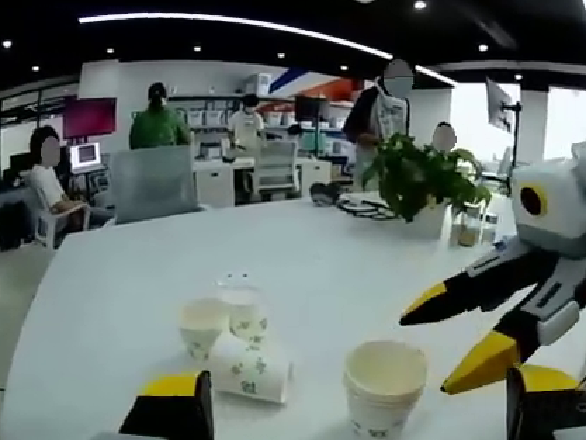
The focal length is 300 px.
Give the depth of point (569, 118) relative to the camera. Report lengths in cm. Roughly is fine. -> I'd say 329 cm.
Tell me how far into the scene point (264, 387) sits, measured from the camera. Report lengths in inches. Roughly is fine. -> Around 11 in.
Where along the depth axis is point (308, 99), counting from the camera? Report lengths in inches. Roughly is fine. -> Point (308, 99) sits about 156 in away.
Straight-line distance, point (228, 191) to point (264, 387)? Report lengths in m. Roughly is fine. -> It's about 2.76 m.
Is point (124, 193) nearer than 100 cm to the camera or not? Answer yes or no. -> No
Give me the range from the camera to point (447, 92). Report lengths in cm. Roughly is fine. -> Estimated at 535 cm.
